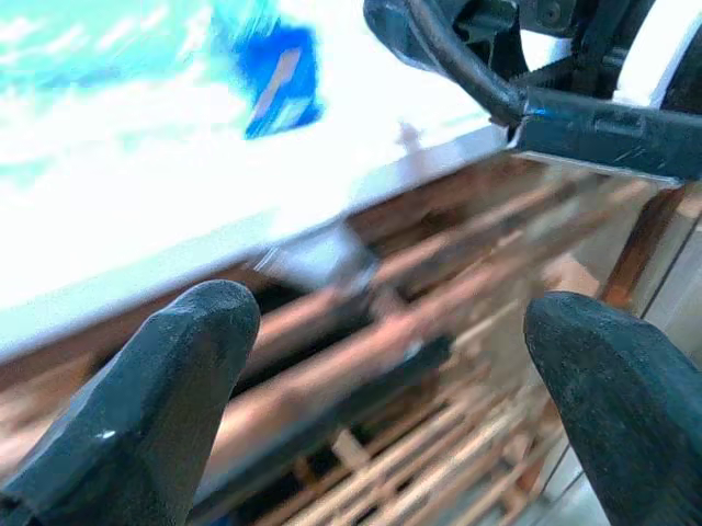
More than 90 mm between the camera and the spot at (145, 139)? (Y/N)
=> Y.
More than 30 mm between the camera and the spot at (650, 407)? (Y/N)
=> Y.
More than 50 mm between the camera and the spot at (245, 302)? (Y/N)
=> Y.
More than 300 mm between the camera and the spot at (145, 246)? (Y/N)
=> N.
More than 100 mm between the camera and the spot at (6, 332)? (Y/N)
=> Y.
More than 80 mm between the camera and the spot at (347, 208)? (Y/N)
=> Y.
